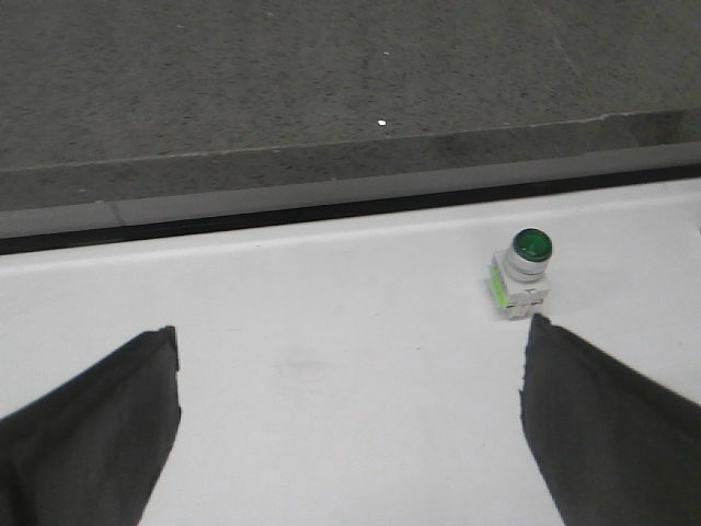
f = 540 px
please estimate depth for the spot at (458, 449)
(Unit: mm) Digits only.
355
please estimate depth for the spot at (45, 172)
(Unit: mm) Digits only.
359
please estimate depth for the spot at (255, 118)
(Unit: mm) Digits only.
391
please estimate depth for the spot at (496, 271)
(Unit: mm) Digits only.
392
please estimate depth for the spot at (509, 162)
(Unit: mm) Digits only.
442
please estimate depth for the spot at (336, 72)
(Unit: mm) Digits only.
425
